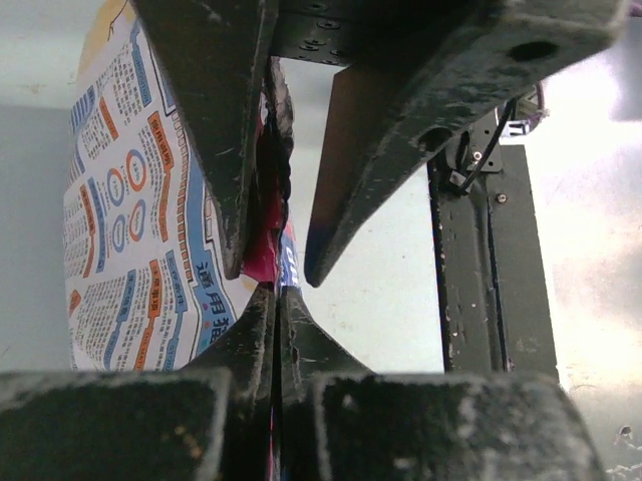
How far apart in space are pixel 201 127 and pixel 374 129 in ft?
0.135

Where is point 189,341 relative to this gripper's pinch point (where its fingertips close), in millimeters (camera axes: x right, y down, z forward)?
(-50, 31, 58)

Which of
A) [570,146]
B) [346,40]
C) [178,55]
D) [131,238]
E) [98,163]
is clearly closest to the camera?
[178,55]

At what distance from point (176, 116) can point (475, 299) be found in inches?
14.62

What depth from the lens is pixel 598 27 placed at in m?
0.068

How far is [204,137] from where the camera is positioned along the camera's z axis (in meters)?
0.100

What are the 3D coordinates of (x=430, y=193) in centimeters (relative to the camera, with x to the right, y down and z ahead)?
(12.3, -5.3, 50.1)

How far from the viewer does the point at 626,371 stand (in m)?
0.491

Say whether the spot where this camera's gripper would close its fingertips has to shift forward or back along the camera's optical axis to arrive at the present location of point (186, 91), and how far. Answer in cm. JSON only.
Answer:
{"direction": "back", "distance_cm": 6.1}

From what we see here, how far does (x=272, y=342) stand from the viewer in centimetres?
9.7

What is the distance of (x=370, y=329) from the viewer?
1.467 feet

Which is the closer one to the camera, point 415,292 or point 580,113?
point 415,292

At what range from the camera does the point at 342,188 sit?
0.129 metres

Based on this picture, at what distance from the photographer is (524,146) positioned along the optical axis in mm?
536

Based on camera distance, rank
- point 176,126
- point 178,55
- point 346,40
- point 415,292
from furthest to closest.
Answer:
1. point 415,292
2. point 176,126
3. point 346,40
4. point 178,55

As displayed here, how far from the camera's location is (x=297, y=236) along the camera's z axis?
45.2cm

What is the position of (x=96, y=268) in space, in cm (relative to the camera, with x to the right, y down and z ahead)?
(-15.6, 1.9, 28.7)

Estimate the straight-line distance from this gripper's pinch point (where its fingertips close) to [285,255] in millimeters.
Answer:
15

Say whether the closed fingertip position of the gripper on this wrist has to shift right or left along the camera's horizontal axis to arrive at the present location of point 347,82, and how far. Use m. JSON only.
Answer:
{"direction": "right", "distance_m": 0.023}

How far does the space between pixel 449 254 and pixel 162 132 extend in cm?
34.5

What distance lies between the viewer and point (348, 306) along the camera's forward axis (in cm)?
44.8

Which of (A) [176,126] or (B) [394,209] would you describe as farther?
(B) [394,209]

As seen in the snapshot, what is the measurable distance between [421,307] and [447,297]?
0.031 m

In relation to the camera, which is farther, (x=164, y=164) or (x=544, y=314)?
(x=544, y=314)

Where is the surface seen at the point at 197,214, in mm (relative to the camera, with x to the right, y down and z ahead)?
(-64, -13, 217)

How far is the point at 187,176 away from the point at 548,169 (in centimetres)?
46.6

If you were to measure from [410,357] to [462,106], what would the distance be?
0.390 meters
